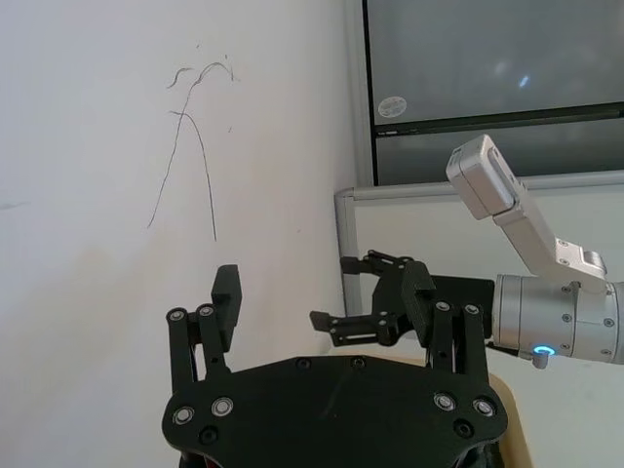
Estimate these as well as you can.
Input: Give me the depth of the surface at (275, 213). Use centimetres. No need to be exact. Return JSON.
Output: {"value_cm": 43}
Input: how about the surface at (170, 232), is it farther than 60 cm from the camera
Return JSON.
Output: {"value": false}
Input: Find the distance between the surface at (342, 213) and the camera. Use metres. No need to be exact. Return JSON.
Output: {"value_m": 0.75}
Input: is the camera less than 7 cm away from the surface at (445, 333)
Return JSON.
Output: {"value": false}
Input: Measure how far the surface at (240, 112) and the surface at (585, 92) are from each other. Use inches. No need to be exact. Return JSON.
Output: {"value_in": 36}
